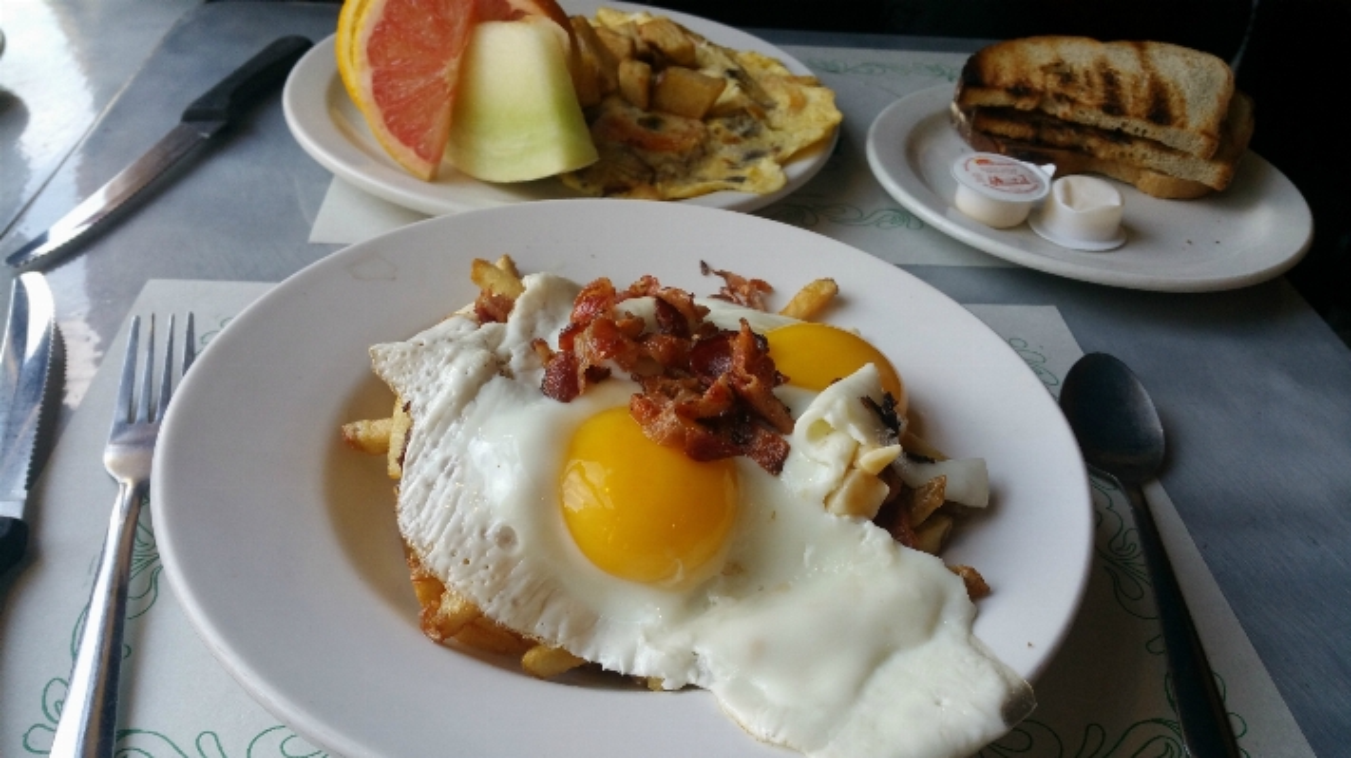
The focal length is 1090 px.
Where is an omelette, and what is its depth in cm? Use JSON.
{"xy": [690, 139], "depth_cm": 44.7}
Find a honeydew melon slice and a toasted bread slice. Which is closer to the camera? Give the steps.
Honeydew melon slice: at (517, 105), depth: about 42.0 cm
Toasted bread slice: at (1123, 143), depth: about 48.6 cm
Comparison: 42.0 < 48.6
Answer: honeydew melon slice
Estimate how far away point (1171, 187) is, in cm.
47.1
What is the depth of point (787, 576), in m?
0.267
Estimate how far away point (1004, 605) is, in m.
0.262
